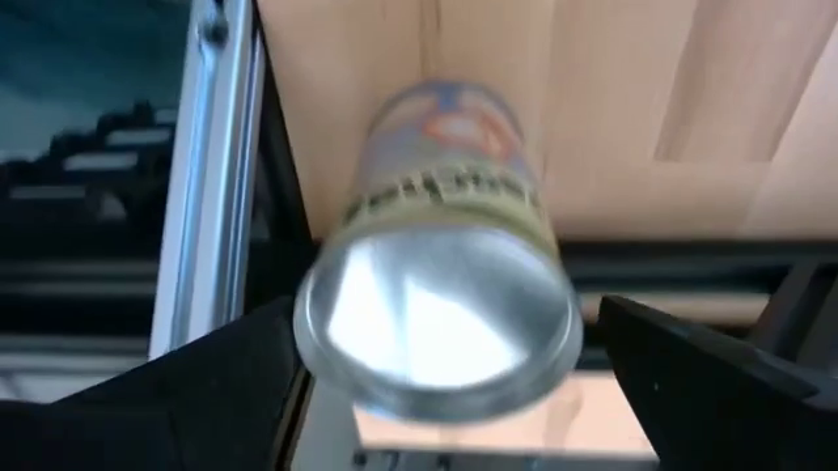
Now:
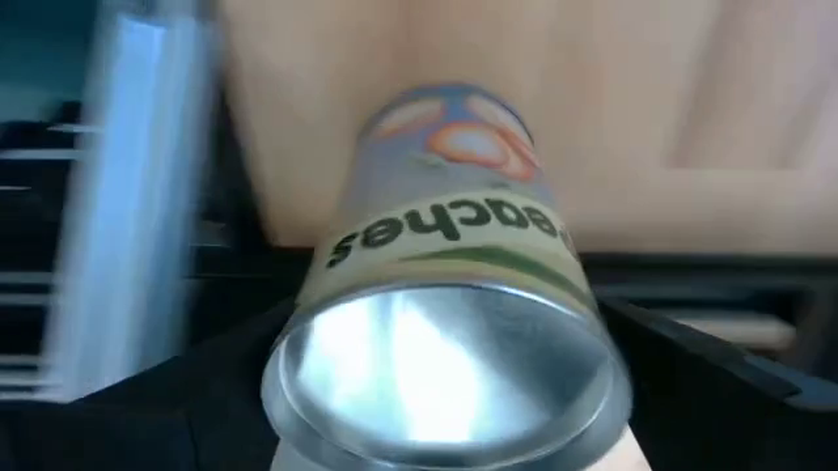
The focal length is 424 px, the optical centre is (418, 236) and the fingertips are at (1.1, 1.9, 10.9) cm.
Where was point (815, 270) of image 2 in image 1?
[793, 249]
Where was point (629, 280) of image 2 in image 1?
[624, 260]
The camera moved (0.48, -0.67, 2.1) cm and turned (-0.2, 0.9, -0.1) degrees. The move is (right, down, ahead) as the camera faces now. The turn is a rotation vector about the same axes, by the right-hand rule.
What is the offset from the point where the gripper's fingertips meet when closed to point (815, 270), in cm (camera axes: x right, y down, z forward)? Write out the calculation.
Match in image 1: (793, 249)
Lens distortion: small
With the camera's turn undone = (793, 249) rotated by (0.2, -0.9, 0.1) degrees = (781, 248)
Parallax in x = 781 - 815 = -34 px
Pixels from centre = 781 - 418 = 363 px
Depth = (focal length × move right - pixels from centre × move ahead) / parallax = (424 × 0.48 - 363 × 2.1) / (-34) = (203.52 - 762.3) / (-34) = -558.78 / (-34) = 16.4 cm
Right of the camera = (x - centre x) × depth / focal length = (815 - 418) × 16.4 / 424 = 15.4 cm
Down from the camera = (y - centre y) × depth / focal length = (270 - 236) × 16.4 / 424 = 1.3 cm
From the fingertips = (right, down, depth) - fingertips = (15.4, 1.3, 16.4) - (1.1, 1.9, 10.9) = (14.3, -0.6, 5.5) cm
Between the fingers? no
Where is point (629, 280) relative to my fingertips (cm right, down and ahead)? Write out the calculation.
Match in image 1: (624, 260)
Lens distortion: small
With the camera's turn undone = (624, 260) rotated by (0.2, -0.9, 0.1) degrees = (616, 259)
Parallax in y = 259 - 280 = -21 px
Pixels from centre = 259 - 236 = 23 px
Depth = (focal length × move down - pixels from centre × move ahead) / parallax = (424 × (-0.67) - 23 × 2.1) / (-21) = (-284.08 - 48.3) / (-21) = -332.38 / (-21) = 15.8 cm
Right of the camera = (x - centre x) × depth / focal length = (629 - 418) × 15.8 / 424 = 7.9 cm
Down from the camera = (y - centre y) × depth / focal length = (280 - 236) × 15.8 / 424 = 1.6 cm
From the fingertips = (right, down, depth) - fingertips = (7.9, 1.6, 15.8) - (1.1, 1.9, 10.9) = (6.8, -0.3, 4.9) cm
Between the fingers? no
